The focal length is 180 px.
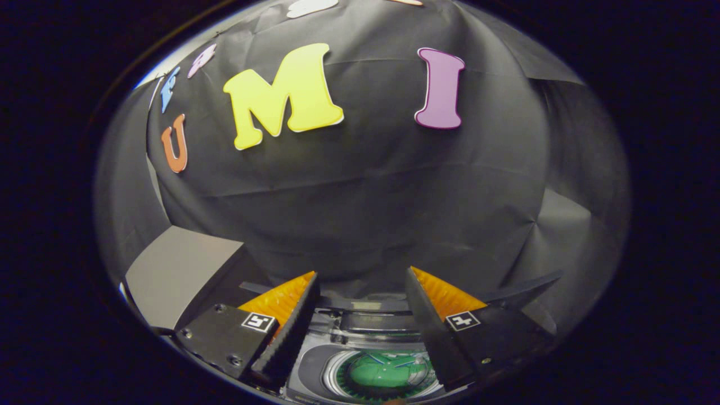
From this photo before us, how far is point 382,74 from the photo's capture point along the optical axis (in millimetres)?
336

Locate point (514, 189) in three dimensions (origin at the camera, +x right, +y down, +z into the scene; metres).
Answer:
(0.458, -0.054, 0.411)

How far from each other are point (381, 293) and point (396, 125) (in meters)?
0.881

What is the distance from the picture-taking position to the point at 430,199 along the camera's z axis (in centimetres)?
53.3

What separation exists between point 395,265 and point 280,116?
74.3 centimetres

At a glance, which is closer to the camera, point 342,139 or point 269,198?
point 342,139

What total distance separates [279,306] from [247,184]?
0.601 m

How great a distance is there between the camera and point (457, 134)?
1.371 feet

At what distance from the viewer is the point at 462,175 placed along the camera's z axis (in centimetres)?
47.8

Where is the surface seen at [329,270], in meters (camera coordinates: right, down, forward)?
(-0.157, 0.335, 0.749)

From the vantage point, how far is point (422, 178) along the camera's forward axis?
1.635 feet

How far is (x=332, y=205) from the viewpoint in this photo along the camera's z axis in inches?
22.07

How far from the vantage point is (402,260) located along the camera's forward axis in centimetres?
68.6

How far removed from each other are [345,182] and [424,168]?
0.232 meters

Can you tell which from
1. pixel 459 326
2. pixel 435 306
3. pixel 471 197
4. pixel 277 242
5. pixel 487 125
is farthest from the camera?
pixel 277 242

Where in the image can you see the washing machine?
(338, 359)

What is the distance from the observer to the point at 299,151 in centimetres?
46.9

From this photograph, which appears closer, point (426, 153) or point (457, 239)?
point (426, 153)
